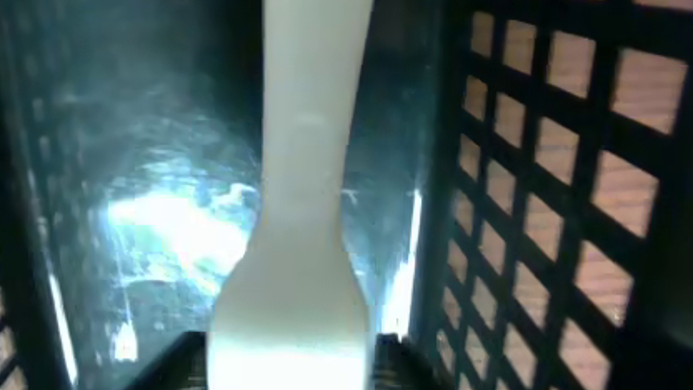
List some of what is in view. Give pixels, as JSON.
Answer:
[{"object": "white fork", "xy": [304, 212]}]

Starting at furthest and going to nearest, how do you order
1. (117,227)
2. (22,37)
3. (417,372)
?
(117,227) → (22,37) → (417,372)

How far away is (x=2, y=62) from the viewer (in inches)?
4.42

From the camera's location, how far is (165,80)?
0.12 meters

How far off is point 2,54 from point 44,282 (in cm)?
5.9

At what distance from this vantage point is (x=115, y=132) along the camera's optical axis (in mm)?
123

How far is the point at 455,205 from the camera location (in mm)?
126

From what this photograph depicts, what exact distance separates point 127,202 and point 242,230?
30mm

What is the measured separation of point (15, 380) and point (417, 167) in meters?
0.11

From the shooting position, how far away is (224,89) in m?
0.12

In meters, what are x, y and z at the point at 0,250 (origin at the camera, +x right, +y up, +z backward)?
(-0.081, -0.013, -0.119)

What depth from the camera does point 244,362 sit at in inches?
3.42

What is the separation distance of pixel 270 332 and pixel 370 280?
6.2 cm

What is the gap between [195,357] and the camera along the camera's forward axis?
8.8 cm

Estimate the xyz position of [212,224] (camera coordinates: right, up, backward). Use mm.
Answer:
(-34, -7, -135)

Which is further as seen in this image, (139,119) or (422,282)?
(422,282)

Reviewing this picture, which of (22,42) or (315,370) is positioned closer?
(315,370)

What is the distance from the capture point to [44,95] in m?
0.12
